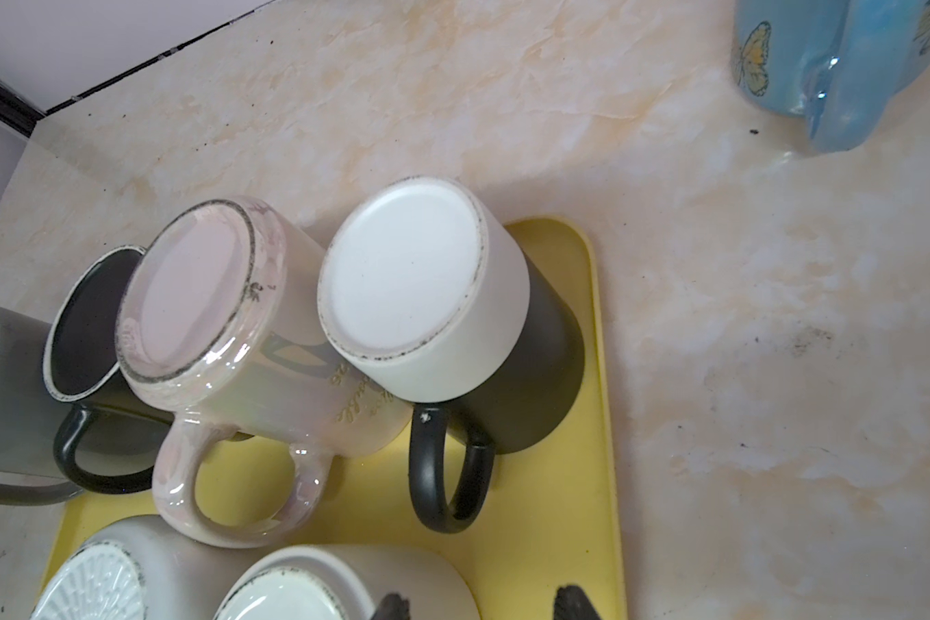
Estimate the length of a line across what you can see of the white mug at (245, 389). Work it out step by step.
True span ≈ 13.8 cm
Edge pixels: (160, 233), (311, 510)
Span in pixels = sqrt((311 - 160)^2 + (510 - 233)^2) = 315 px
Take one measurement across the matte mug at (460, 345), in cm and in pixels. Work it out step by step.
True span ≈ 12.0 cm
Edge pixels: (383, 190), (514, 452)
Span in pixels = sqrt((514 - 383)^2 + (452 - 190)^2) = 293 px
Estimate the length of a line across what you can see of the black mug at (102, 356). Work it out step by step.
True span ≈ 12.0 cm
Edge pixels: (91, 266), (120, 493)
Span in pixels = sqrt((120 - 91)^2 + (493 - 266)^2) = 229 px
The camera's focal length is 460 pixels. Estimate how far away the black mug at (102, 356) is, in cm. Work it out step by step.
Depth = focal length * true span / span in pixels = 460 * 12.0 / 229 = 24.1 cm
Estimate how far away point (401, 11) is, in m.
0.392
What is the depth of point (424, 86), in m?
0.347
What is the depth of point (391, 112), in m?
0.352
